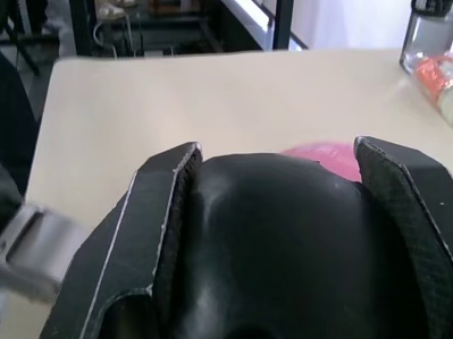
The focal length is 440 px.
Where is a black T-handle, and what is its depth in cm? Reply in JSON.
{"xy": [298, 289], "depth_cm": 6.4}
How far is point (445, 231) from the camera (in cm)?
6.2
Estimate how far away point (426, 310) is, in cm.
6.5
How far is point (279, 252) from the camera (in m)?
0.068
